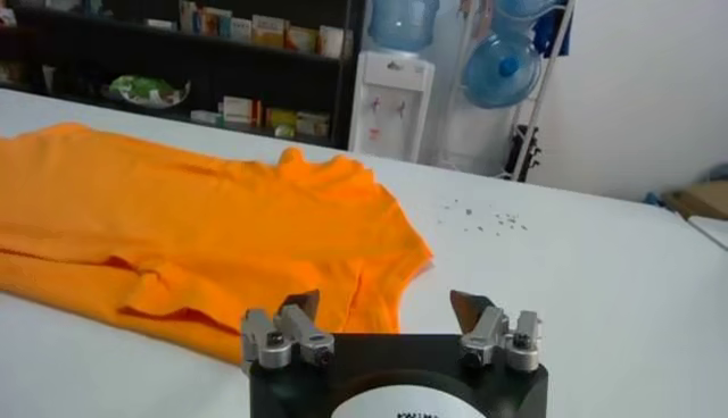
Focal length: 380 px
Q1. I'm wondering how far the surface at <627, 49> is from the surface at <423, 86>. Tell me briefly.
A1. It comes to 0.94 m.

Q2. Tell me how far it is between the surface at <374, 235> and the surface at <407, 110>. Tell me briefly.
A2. My estimate is 1.17 m.

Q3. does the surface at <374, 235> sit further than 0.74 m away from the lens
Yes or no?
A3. no

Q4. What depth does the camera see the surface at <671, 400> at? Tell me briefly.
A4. 0.26 m, roughly.

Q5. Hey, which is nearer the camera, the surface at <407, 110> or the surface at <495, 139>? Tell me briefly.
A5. The surface at <407, 110> is nearer.

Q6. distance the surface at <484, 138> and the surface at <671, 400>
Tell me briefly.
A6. About 1.67 m.

